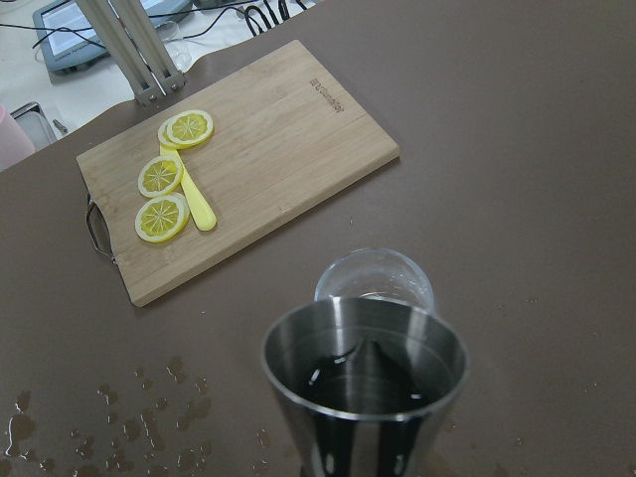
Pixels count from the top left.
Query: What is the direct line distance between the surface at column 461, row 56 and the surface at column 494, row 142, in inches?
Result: roughly 6in
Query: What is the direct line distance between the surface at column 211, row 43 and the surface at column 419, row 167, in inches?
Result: roughly 21in
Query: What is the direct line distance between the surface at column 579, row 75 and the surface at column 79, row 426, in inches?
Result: roughly 26in
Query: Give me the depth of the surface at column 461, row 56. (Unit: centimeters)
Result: roughly 58cm
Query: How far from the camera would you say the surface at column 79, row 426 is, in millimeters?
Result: roughly 436mm
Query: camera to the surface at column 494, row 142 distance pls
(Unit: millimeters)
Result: roughly 508mm
